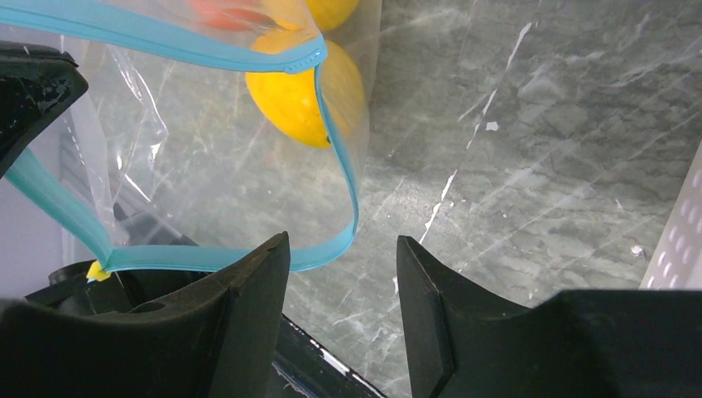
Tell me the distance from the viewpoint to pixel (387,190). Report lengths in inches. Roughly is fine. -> 11 inches
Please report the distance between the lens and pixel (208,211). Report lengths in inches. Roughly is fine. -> 16 inches
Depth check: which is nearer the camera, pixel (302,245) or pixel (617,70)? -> pixel (617,70)
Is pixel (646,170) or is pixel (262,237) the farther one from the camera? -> pixel (262,237)
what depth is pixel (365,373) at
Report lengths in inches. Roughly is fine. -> 13 inches
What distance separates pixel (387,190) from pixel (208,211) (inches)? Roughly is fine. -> 9 inches
